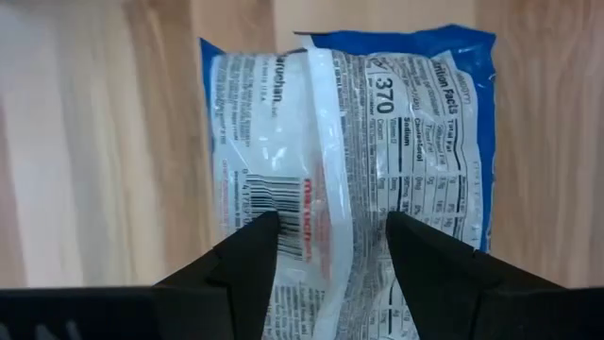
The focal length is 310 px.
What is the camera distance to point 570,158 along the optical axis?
0.144m

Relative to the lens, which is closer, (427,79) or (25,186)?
(427,79)

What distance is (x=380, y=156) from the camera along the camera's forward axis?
0.345ft

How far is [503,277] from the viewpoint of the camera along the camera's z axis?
0.061 m

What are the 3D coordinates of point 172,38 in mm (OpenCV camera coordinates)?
(-75, -77, 172)

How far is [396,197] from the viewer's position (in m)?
0.108

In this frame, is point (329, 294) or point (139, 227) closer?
point (329, 294)

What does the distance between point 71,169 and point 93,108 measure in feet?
0.137

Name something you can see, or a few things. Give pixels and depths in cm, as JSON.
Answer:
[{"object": "blue-white packet", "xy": [349, 161], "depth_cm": 10.3}]

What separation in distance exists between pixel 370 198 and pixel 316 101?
3.8 cm

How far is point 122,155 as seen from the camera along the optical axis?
185 millimetres

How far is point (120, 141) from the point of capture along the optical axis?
0.603ft

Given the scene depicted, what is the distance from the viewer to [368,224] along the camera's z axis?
0.108 metres

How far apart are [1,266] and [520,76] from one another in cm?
32.5

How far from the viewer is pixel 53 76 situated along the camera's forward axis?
17.9 centimetres

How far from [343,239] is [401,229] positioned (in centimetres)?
2.1

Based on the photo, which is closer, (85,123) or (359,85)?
(359,85)

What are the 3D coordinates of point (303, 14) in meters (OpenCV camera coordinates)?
(-0.001, -0.084, 0.162)
